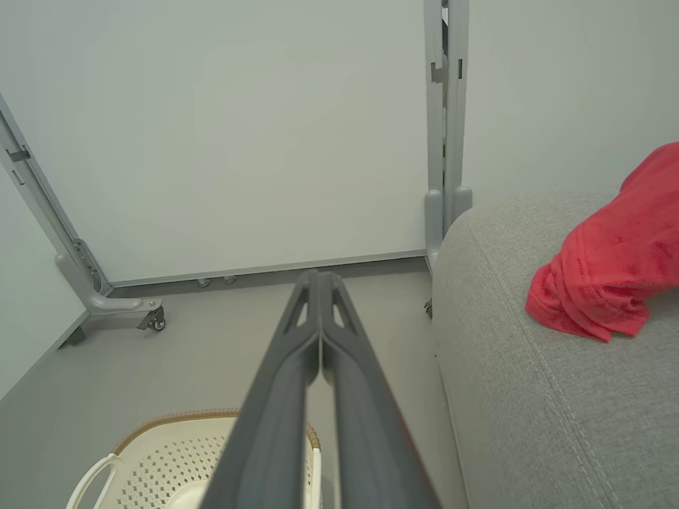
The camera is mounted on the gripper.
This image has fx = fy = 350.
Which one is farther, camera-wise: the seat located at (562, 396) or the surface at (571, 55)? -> The surface at (571, 55).
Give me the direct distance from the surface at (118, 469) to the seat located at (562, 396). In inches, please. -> 20.9 in.
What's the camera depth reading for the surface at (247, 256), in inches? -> 37.0 in.
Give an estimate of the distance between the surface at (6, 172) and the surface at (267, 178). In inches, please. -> 23.0 in.
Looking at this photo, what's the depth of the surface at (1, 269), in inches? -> 26.0 in.
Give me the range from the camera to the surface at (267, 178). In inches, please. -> 32.4 in.
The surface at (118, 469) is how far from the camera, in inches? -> 17.3 in.
